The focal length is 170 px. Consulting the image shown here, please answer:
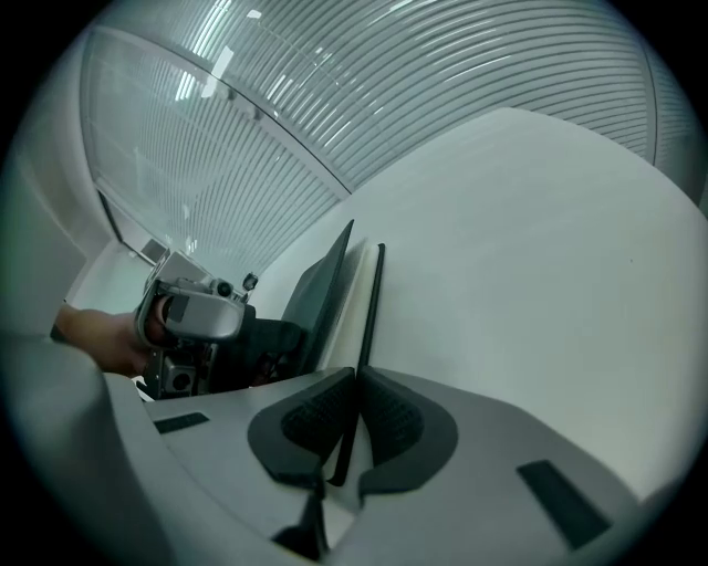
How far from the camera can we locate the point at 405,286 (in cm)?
14.7

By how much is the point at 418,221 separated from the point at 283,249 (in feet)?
2.078

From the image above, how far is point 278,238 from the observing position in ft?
2.098

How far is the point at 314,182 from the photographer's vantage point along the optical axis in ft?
1.471

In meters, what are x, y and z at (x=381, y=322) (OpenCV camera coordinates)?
(0.023, 0.036, 0.145)

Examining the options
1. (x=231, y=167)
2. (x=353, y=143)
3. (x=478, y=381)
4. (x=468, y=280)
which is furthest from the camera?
(x=231, y=167)

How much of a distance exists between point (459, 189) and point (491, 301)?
0.477ft

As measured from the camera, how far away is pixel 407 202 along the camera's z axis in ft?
0.716

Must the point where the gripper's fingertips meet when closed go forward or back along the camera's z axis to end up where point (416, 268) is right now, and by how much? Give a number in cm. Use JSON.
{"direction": "forward", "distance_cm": 4.2}

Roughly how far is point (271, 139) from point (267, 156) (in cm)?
5.3

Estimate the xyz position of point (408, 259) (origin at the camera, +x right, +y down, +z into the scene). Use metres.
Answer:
(0.054, -0.023, 0.162)

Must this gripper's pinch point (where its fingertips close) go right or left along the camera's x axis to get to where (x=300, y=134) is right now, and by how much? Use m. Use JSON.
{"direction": "left", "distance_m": 0.134}

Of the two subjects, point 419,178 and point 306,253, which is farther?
point 306,253

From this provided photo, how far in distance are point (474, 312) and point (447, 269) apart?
0.043 meters

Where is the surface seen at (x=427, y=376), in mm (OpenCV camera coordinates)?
(47, 61, 95)

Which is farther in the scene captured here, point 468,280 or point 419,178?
point 419,178

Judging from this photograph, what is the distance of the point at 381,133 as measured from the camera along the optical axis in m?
0.320

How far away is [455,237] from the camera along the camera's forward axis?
0.136m

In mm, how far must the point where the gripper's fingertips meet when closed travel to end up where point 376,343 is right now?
39

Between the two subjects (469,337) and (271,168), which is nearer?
(469,337)

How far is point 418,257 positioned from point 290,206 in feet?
1.697

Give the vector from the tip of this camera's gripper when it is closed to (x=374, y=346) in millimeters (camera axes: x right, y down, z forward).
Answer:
(23, 2, 29)

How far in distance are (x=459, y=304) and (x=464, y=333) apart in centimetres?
2.1

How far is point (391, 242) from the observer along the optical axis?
0.648ft

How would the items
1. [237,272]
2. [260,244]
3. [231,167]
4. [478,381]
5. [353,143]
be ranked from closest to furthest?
[478,381] → [353,143] → [231,167] → [260,244] → [237,272]

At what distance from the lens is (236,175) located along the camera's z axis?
43.6 cm

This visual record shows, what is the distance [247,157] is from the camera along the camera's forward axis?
39.1 cm
